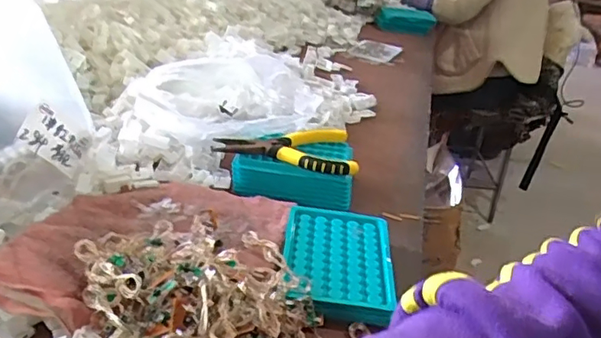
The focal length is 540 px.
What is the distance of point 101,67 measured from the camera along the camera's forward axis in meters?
0.787

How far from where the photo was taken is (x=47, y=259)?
41.5 cm

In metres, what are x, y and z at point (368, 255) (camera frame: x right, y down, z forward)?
(0.063, 0.079, 0.498)

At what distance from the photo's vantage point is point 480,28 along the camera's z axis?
63.63 inches

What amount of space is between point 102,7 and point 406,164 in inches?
21.80

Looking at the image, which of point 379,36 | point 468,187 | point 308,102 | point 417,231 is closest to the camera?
point 417,231

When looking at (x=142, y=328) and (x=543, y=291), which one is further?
(x=142, y=328)

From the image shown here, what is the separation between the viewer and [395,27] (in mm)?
1371

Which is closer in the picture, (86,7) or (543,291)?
(543,291)

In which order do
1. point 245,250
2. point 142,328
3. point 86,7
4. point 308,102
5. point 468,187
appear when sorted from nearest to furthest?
point 142,328 → point 245,250 → point 308,102 → point 86,7 → point 468,187

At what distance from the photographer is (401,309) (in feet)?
0.985

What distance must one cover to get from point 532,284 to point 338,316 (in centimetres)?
18.3

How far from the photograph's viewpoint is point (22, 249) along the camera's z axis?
1.361ft

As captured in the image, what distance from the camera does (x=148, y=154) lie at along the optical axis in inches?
24.55

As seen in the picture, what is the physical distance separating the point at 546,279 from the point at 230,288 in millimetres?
203

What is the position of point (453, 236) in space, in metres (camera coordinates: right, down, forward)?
(0.425, 0.188, 1.511)

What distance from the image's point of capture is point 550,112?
6.096ft

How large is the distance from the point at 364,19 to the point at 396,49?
0.223 metres

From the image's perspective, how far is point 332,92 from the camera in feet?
2.975

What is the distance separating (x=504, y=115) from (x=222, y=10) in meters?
1.149

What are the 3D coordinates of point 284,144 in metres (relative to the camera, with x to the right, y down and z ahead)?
(-0.017, -0.028, 0.608)

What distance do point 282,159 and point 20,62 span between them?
0.266m

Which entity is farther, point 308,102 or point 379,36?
point 379,36
